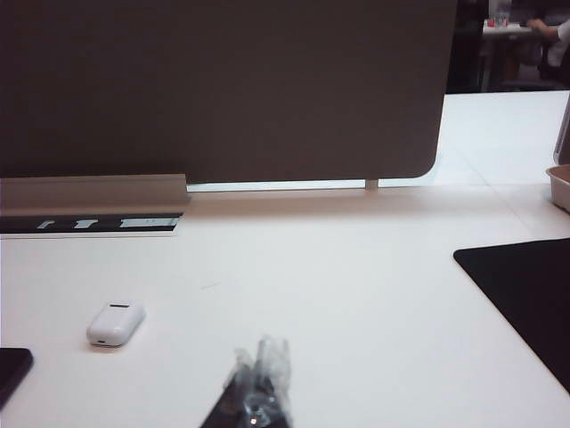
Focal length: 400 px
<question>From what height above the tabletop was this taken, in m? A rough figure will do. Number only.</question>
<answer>0.30</answer>
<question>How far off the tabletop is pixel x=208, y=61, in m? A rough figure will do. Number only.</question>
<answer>0.23</answer>
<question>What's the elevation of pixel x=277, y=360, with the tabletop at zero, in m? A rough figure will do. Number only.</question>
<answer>0.00</answer>
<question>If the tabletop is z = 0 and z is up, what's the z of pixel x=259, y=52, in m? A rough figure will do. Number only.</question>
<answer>0.24</answer>
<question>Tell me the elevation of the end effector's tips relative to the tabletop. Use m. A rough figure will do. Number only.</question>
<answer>0.22</answer>
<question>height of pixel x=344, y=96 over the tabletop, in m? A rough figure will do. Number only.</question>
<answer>0.17</answer>
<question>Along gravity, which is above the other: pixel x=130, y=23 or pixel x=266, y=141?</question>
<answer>pixel x=130, y=23</answer>
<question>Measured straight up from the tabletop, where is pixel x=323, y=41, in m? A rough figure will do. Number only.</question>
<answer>0.25</answer>
